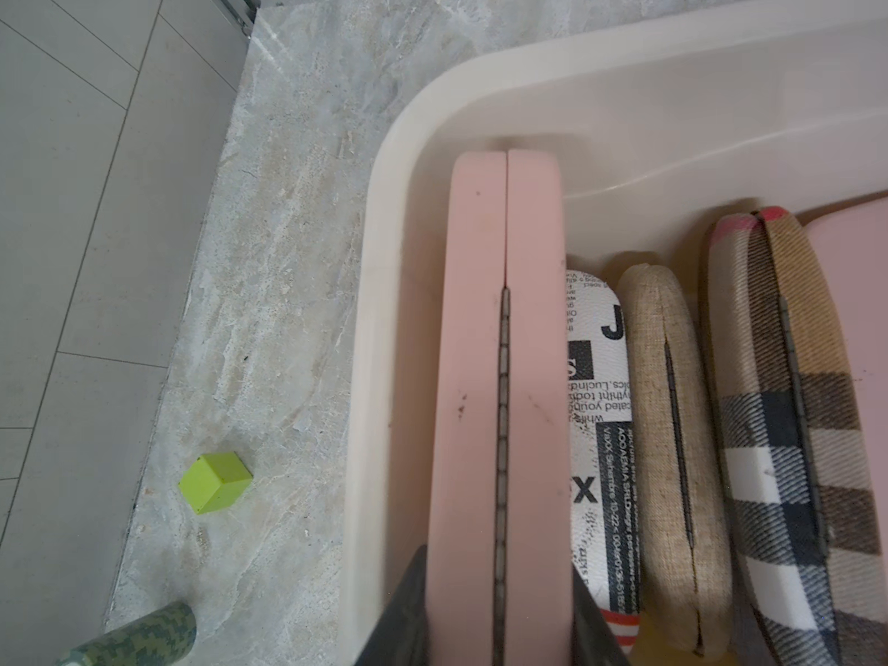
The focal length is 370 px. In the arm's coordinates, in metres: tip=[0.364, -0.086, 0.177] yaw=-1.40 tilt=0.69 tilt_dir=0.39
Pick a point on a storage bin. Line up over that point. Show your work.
Storage bin: at (372, 301)
Where the gripper would land: (488, 560)
Offset right in the image ≈ -0.031 m
Offset up in the image ≈ 0.063 m
Image right, in the arm's axes = (cos(yaw), sin(yaw)) = (cos(-1.40), sin(-1.40)) = (0.170, -0.985)
Image up, in the arm's axes = (-sin(yaw), cos(yaw)) = (0.985, 0.170)
Move = offset right * image right + offset up * image up = -0.031 * (0.170, -0.985) + 0.063 * (0.985, 0.170) = (0.057, 0.041) m
Goal = tip + move = (0.364, -0.086) + (0.057, 0.041) = (0.421, -0.045) m
Distance to move = sqrt(0.057^2 + 0.041^2) = 0.070 m
Lined up already (within 0.02 m)? 0.070 >= 0.02, so no
